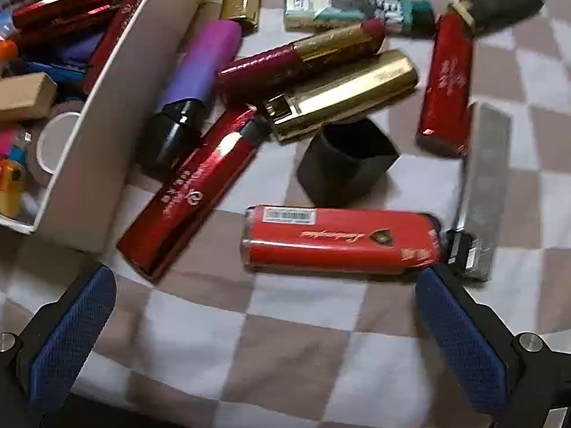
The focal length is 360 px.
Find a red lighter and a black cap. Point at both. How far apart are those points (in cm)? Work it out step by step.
Red lighter: at (341, 240), depth: about 11.8 cm
Black cap: at (347, 158), depth: about 11.6 cm
Gap in the image plane: about 2.8 cm
Depth gap = 11.8 - 11.6 = 0.2 cm
Straight-line distance = sqrt(gap in the image plane^2 + depth gap^2) = sqrt(2.8^2 + 0.2^2) = 2.8 cm
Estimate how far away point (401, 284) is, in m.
0.12
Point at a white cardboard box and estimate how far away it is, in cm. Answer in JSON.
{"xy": [124, 88], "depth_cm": 13.2}
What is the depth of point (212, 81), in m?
0.15
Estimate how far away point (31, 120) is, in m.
0.14
